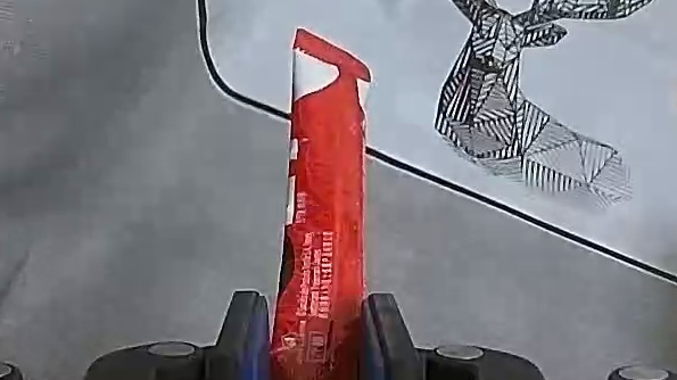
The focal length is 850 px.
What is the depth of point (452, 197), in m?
0.428
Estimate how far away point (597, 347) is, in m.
0.375
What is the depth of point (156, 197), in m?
0.374
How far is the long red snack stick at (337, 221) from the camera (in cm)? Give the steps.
True size ≈ 1.5 cm
Opposite edges: (288, 220), (365, 223)
Size in the image = √((365 - 288)² + (223 - 220)²) = 77 px
Depth = focal length × true size / size in the image = 850 × 1.5 / 77 = 16.6 cm
